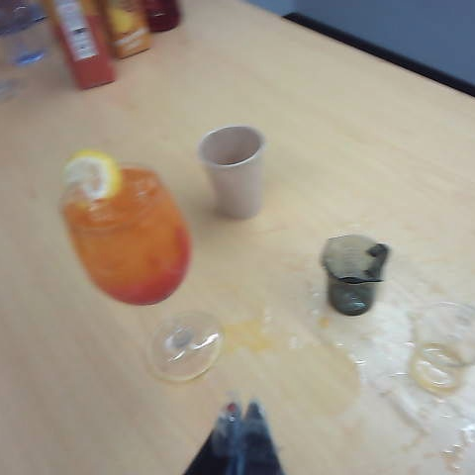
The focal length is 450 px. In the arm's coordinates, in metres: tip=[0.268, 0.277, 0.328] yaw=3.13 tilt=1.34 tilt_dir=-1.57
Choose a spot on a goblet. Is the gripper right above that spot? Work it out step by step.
Goblet: at (128, 238)
Spot straight below the gripper: below the picture
Offset right in the picture: about -0.100 m
Offset up in the picture: about 0.157 m
Picture right, in the arm's axes = (cos(yaw), sin(yaw)) = (cos(3.13), sin(3.13)) = (-1.000, 0.012)
Picture up, in the arm's axes = (-sin(yaw), cos(yaw)) = (-0.012, -1.000)
Move = offset right * picture right + offset up * picture up = -0.100 * (-1.000, 0.012) + 0.157 * (-0.012, -1.000) = (0.098, -0.158) m
New position = tip + move = (0.268, 0.277) + (0.098, -0.158) = (0.366, 0.119) m
Distance to move = sqrt(0.098^2 + (-0.158)^2) = 0.186 m
Lined up (within 0.02 m)? 0.186 >= 0.02, so no
